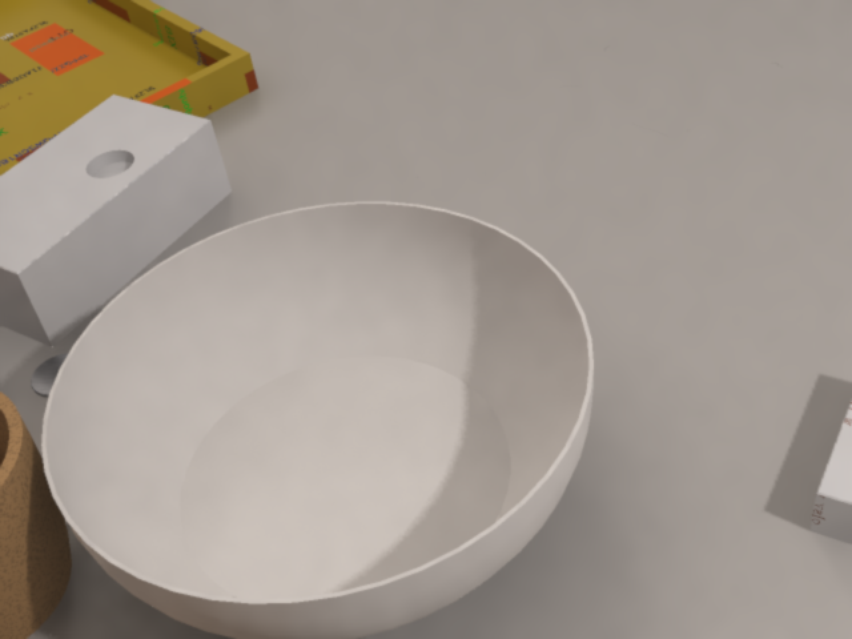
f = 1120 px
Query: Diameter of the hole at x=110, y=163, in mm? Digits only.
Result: 21
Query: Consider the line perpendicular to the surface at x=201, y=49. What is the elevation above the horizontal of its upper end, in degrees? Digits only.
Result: 0
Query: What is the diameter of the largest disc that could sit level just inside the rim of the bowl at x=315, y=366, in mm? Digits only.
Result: 170
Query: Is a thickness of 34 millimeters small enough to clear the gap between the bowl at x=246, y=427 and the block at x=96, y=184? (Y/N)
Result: Y
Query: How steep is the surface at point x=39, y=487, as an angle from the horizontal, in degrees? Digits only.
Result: 88
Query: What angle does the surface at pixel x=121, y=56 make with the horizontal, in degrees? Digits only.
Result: 0
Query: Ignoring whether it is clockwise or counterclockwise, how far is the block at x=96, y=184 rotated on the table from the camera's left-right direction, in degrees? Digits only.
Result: 58
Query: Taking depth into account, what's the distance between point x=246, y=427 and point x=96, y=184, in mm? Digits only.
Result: 144
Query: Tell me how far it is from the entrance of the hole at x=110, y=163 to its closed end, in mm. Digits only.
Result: 6
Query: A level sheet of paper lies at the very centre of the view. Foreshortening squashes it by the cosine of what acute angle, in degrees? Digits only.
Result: 48
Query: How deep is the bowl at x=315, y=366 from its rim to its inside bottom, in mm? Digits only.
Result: 51
